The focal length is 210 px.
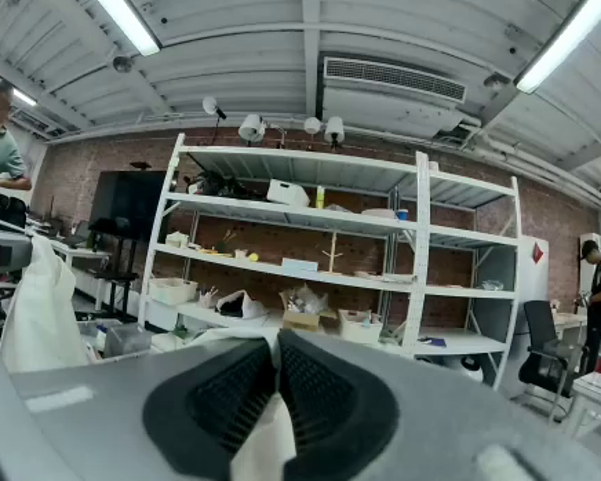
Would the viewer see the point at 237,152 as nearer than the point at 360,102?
Yes

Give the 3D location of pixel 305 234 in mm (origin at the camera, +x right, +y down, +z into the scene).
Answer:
(47, -53, 2001)

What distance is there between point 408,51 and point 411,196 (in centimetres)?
131.6

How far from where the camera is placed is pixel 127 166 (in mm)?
2132

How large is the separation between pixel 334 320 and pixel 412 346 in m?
0.652

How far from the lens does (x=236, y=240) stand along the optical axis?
2.008 metres

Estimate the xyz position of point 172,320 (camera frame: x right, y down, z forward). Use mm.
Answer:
(-1326, 865, 1893)

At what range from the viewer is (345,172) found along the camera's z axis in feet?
5.415

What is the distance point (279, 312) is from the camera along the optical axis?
1.787 meters

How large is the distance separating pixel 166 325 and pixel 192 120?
2356 mm

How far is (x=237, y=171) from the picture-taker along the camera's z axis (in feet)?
6.172

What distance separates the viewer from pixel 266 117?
1.979 meters

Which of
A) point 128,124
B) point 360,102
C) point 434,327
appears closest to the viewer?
point 360,102

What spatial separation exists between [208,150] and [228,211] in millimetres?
562

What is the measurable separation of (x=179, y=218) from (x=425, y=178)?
234.5cm

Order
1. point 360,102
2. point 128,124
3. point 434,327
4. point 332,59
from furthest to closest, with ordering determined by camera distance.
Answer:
1. point 128,124
2. point 434,327
3. point 360,102
4. point 332,59

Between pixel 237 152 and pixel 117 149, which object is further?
pixel 117 149

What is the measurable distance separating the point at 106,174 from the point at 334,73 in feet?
8.227

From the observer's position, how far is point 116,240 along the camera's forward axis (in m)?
1.948

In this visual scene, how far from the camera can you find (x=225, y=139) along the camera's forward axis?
6.911 feet

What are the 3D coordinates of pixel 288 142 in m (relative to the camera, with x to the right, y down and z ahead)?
(-0.114, -1.049, 2.087)

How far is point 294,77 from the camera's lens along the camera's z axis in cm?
173.2

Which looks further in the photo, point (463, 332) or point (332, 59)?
point (463, 332)
